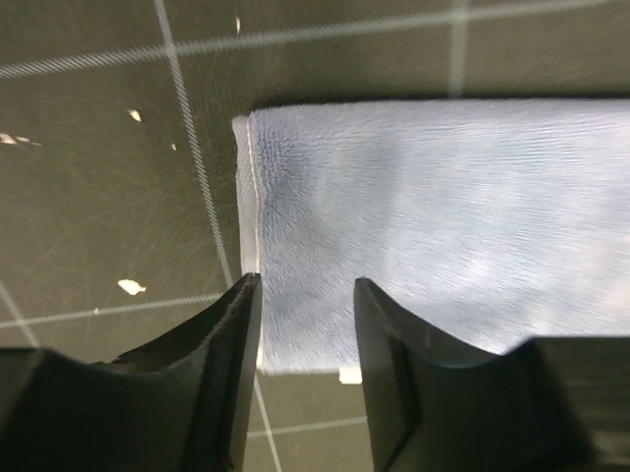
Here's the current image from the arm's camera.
Distance (point (472, 206), point (507, 35)) (inches) ... 2.5
spatial distance point (176, 151) to point (327, 398) (inches) ... 6.4
depth of point (507, 35) (inches) ... 5.6
distance point (515, 220) to point (444, 335) (inches) ... 3.7
camera-to-point (176, 151) distance (inches) ... 6.0
more distant of point (444, 335) / point (472, 206) ... point (472, 206)
point (515, 220) z distance from camera (inches) ... 6.3
